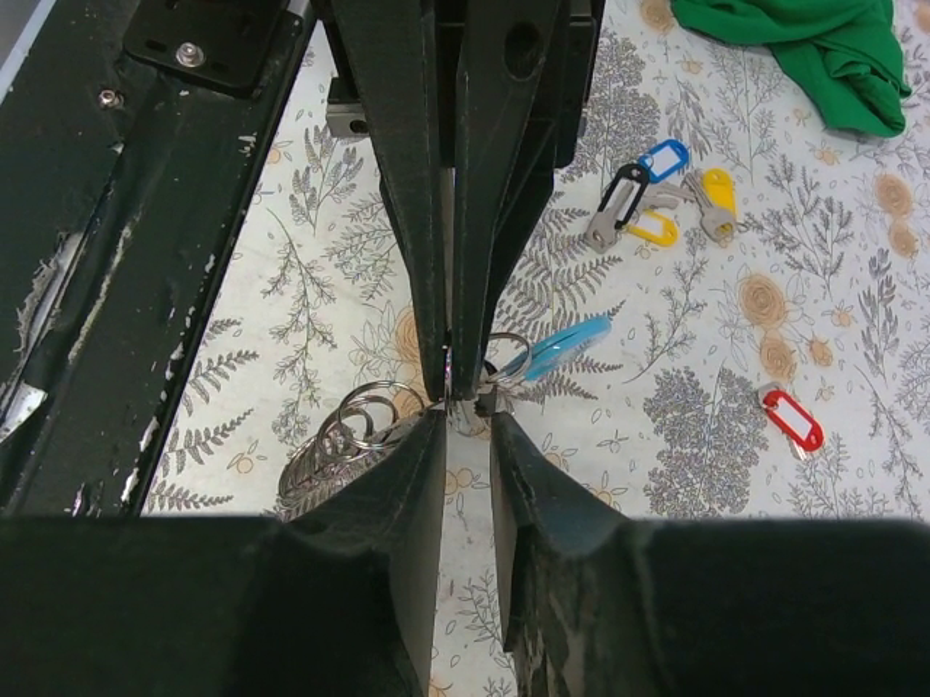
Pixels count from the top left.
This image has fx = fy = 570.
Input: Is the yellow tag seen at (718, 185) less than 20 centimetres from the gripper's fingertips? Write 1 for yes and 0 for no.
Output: 0
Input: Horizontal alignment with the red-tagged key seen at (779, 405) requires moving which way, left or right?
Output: right
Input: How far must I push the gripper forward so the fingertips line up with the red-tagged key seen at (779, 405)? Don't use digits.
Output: thirteen centimetres
